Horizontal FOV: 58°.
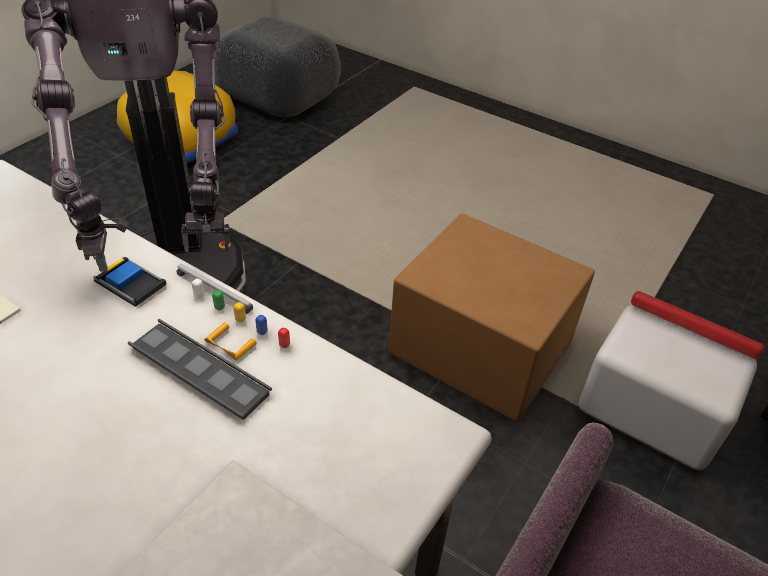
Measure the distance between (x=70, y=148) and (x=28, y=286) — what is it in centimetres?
44.0

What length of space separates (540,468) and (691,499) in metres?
0.529

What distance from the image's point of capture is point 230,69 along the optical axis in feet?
13.337

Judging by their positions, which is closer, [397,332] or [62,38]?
[62,38]

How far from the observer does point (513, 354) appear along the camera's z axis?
246.0 centimetres

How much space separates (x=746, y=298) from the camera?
3238 mm

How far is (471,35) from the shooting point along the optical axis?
4.352 metres

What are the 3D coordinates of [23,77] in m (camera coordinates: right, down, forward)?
(-1.925, -1.124, 3.736)

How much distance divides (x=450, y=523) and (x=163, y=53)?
1.770 m

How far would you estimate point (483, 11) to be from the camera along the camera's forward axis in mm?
4217

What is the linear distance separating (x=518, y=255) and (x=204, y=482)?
1.584 m

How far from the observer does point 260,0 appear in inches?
196.30

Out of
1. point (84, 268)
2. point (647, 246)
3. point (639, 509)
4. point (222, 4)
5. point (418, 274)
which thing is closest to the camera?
point (639, 509)

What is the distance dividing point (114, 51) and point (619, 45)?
282.5 centimetres

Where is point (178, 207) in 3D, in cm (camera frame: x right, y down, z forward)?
(-80.9, -31.7, 275.5)

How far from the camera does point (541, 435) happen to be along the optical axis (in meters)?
2.632

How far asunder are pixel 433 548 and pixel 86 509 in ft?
3.218

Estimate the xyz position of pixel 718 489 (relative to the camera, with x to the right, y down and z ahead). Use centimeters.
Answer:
(119.4, 71.9, 249.7)

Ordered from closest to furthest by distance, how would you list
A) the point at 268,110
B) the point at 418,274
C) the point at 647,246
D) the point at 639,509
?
the point at 639,509 → the point at 418,274 → the point at 647,246 → the point at 268,110

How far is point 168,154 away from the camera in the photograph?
8.473ft

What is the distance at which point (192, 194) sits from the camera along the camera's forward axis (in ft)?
6.531

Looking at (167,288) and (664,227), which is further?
(664,227)

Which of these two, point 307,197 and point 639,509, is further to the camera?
point 307,197
